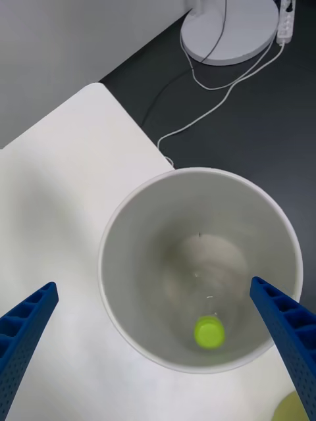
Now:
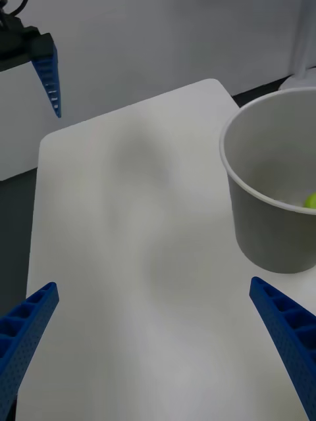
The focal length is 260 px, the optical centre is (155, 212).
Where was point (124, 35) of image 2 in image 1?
out of view
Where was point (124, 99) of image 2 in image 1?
[16, 94]
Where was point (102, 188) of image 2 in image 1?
[16, 264]
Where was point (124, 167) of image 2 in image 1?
[32, 230]
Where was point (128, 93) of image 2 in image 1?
[17, 87]
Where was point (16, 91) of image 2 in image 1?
out of view
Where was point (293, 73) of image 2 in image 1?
[190, 8]
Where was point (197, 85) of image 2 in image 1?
[81, 96]
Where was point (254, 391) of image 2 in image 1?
out of view
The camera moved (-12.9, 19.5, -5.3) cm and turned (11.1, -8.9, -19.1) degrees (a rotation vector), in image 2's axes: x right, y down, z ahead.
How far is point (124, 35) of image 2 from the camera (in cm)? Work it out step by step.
Match in image 1: out of view, so can't triangulate
Estimated depth ≈ 137.9 cm
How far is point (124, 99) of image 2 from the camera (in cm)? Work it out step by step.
Match in image 1: (16, 94)
Lens distortion: small
With the camera's turn undone = (16, 94) rotated by (-11.1, 8.9, 19.1) degrees = (103, 127)
Disparity in y = 127 - 99 = 28 px
Pixels from centre = 127 - 212 = -85 px
Depth = (focal length × move down - pixels from centre × move ahead) / disparity = (260 × 19.5 - (-85) × (-5.3)) / 28 = (5070 - 450.5) / 28 = 4619.5 / 28 = 165.0 cm
